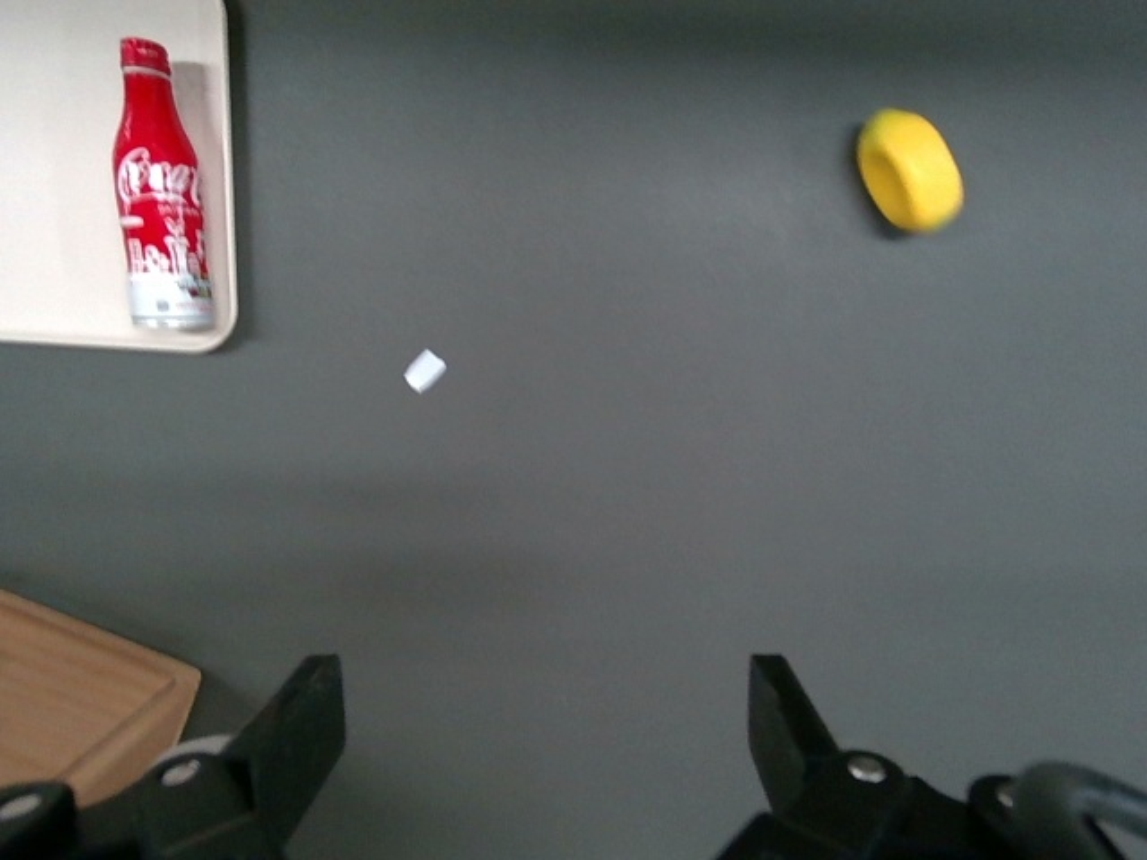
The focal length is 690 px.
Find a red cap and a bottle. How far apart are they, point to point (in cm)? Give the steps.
Red cap: pixel (137, 52), depth ≈ 44.8 cm
Bottle: pixel (153, 156), depth ≈ 45.3 cm
Offset across the image ≈ 6.6 cm
Depth offset = 45.3 - 44.8 = 0.5 cm
Straight-line distance = sqrt(offset across the image^2 + depth offset^2) = sqrt(6.6^2 + 0.5^2) = 6.6 cm
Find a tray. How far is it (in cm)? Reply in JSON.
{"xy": [61, 94], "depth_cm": 48.9}
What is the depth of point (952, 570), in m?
0.548
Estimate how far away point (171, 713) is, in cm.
52.3
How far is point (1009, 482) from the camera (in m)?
0.535
